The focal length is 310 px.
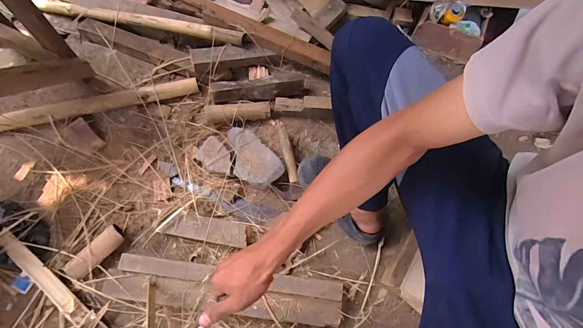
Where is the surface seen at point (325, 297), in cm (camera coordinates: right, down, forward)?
(8.1, 31.3, 71.8)

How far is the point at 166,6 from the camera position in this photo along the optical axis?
1034 millimetres

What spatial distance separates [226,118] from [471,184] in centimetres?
64.3

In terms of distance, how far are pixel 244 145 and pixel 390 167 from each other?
500 millimetres

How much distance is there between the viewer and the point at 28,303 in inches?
28.86

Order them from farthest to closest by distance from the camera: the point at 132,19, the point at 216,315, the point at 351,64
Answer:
1. the point at 132,19
2. the point at 351,64
3. the point at 216,315

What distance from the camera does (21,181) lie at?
0.831 m

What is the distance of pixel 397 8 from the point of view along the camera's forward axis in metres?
1.039

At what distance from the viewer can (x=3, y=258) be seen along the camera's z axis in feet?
2.347

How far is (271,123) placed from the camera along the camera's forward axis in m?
0.914

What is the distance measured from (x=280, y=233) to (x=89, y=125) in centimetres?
73.2

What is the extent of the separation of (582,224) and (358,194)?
22.0 cm

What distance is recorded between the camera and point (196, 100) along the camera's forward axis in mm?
939

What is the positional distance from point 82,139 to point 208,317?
0.690 meters

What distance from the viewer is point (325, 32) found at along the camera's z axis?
0.968 m

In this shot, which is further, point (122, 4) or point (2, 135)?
point (122, 4)

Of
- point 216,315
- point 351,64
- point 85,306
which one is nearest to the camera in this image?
point 216,315

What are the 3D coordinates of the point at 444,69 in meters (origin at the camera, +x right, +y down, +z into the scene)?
(0.527, -0.324, 1.056)

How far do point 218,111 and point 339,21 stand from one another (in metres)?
0.548

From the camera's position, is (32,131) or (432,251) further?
(32,131)

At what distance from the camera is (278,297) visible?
72.1cm

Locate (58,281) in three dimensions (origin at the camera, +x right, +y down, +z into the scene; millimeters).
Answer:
(-547, 275, 720)

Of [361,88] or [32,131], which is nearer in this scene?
[361,88]
